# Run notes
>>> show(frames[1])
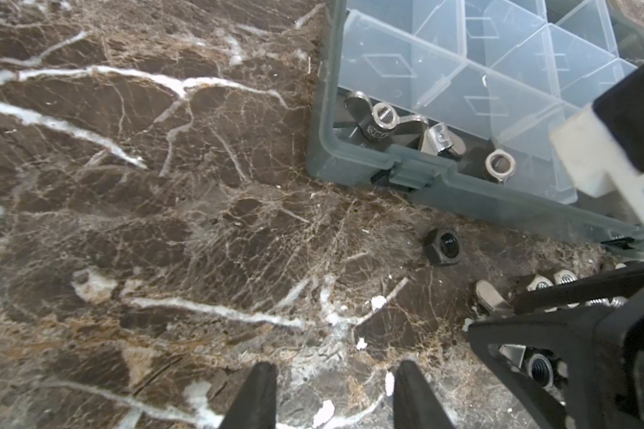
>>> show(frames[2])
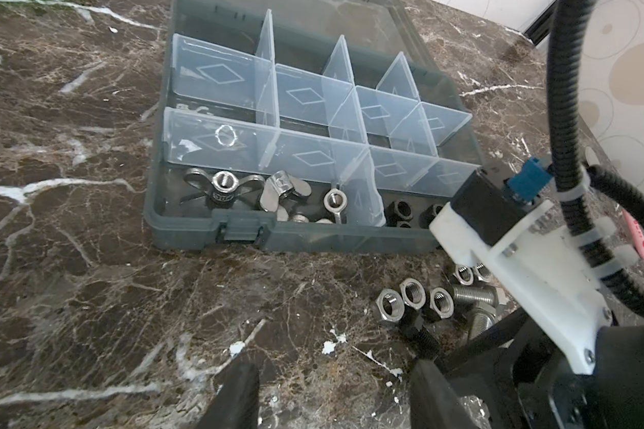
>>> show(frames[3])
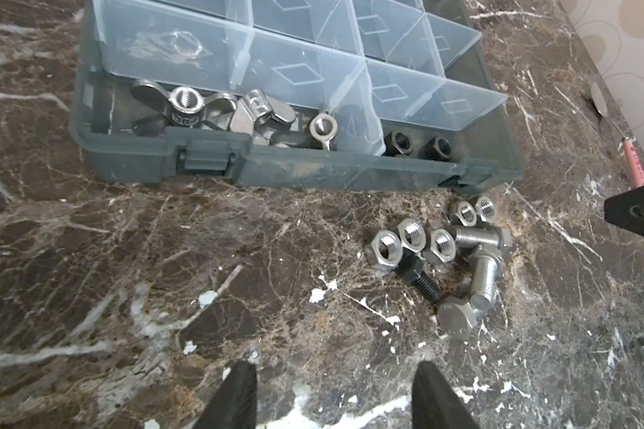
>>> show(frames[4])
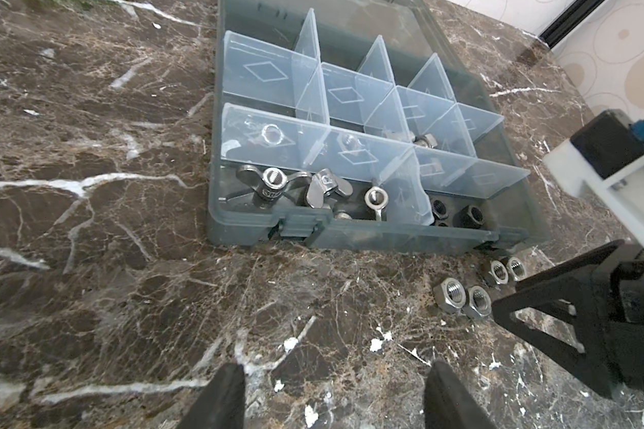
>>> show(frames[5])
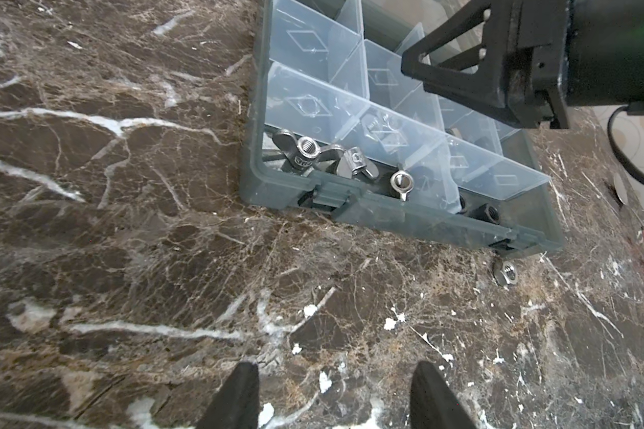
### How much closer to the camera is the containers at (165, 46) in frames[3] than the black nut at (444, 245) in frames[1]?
1.3 inches

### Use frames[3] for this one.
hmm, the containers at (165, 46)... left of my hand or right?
left

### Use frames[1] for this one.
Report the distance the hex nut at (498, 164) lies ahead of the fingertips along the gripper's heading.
6.1 inches

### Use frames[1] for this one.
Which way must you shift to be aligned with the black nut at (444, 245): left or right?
right

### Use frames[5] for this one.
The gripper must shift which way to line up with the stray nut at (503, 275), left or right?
right

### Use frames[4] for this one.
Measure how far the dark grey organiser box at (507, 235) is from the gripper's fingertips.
9.7 inches

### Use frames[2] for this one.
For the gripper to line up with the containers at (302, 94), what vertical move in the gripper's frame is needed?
up: 0.8 inches

